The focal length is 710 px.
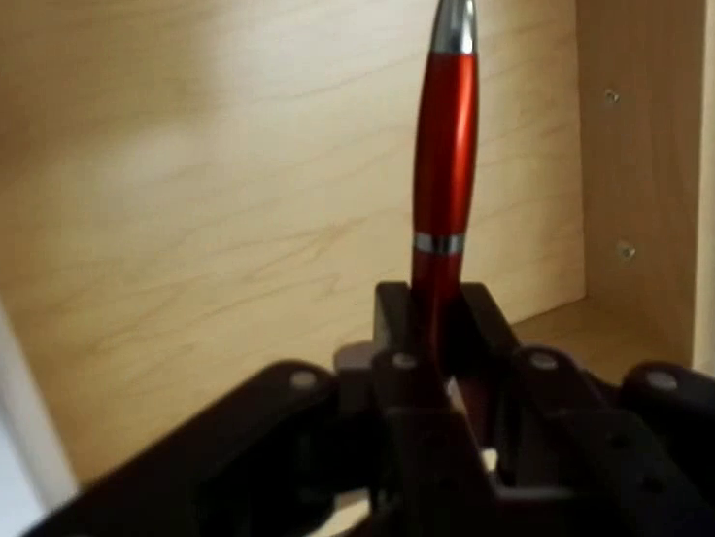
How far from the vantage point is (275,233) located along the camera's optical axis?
34.9 centimetres

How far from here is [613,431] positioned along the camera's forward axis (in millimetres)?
104

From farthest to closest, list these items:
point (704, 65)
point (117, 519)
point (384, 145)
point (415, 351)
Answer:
point (384, 145) → point (704, 65) → point (415, 351) → point (117, 519)

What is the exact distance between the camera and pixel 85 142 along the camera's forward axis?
0.301 meters

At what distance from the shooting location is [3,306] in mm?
312

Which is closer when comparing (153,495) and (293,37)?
(153,495)

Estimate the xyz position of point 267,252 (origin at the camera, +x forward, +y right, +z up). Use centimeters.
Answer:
(35.1, -4.5, 0.8)

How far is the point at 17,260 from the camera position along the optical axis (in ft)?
1.009

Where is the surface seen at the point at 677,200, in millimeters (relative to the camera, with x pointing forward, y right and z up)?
(342, 147, 31)

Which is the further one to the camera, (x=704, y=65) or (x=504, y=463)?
(x=704, y=65)

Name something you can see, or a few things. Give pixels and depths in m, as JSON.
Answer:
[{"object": "pen", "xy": [446, 143], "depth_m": 0.151}]

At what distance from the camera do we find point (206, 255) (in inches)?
13.33

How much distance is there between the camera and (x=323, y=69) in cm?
32.9

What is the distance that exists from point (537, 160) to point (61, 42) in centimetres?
24.2

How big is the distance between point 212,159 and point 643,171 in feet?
0.678

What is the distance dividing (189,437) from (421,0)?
0.281 metres

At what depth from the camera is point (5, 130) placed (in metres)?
0.288

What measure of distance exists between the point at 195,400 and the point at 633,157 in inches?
9.80
